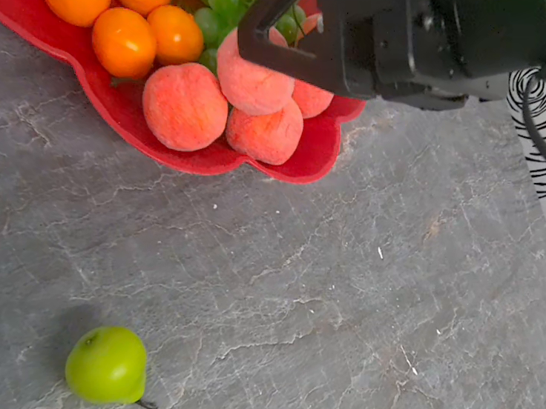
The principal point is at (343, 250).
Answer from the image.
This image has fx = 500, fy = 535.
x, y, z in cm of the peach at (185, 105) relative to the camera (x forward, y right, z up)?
[24.2, -7.6, 7.1]

